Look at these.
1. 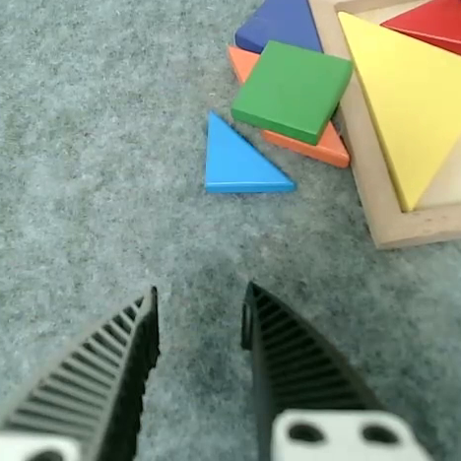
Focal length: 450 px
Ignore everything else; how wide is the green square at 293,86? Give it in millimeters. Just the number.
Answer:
34
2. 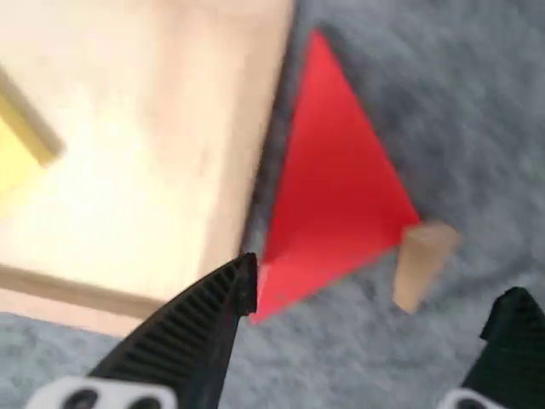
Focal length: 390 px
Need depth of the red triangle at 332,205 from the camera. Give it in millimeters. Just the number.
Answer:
128
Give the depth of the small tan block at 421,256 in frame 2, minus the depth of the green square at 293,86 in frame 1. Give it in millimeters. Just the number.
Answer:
-31
